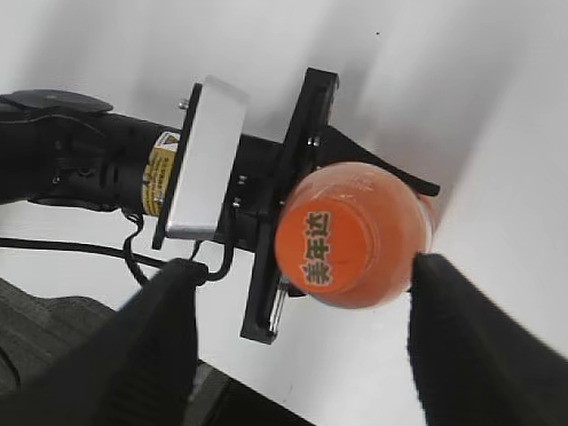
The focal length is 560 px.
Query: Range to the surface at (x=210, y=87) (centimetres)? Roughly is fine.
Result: around 25 centimetres
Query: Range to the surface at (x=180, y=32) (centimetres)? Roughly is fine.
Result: around 44 centimetres
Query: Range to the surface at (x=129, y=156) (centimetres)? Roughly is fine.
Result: around 32 centimetres
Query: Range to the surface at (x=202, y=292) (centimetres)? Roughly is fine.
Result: around 44 centimetres
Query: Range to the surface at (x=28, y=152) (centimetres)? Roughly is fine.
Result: around 31 centimetres
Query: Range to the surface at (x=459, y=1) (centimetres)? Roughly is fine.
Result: around 37 centimetres
